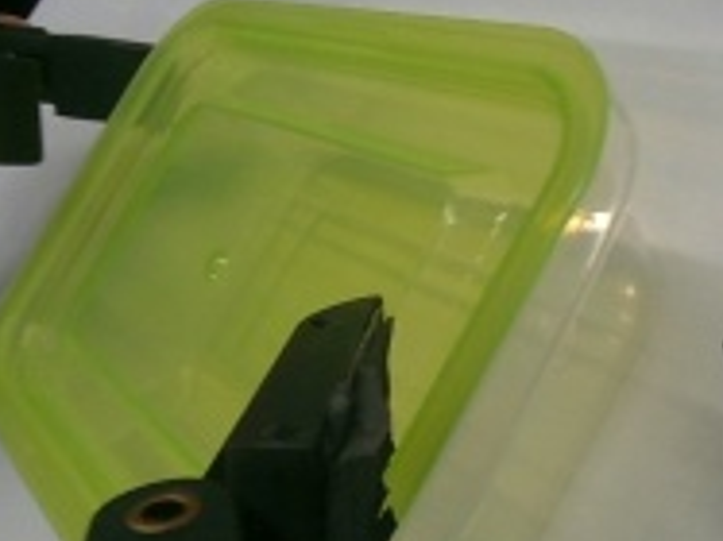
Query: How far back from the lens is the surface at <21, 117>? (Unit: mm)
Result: 195 millimetres
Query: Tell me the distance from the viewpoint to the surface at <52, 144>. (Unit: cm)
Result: 39.0 centimetres
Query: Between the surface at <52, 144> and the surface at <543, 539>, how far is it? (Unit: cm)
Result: 31.1 centimetres
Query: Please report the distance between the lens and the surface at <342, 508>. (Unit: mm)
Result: 73 millimetres
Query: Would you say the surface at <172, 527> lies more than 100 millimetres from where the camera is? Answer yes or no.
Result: no
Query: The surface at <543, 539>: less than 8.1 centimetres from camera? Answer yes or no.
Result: no
